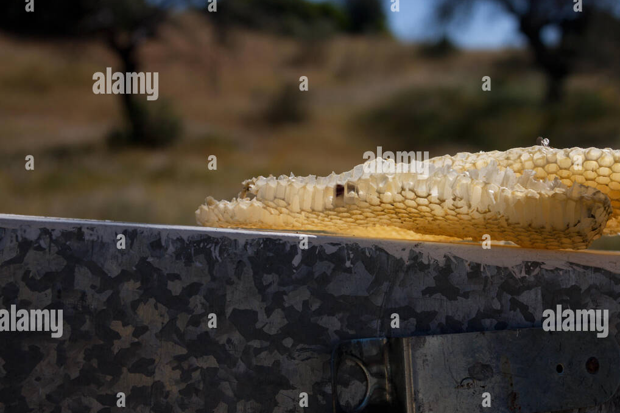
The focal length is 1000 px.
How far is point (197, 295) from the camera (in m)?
0.37
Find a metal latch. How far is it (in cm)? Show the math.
Position in the image: (472, 376)
Edge pixels: (334, 385), (619, 366)
Apparent span = √((619 − 334)² + (385 − 366)²) = 286 px
True span ≈ 10.5 cm
Depth = focal length × true span / apparent span = 1000 × 10.5 / 286 = 36.7 cm
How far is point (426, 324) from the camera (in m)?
0.37
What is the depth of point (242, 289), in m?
0.37
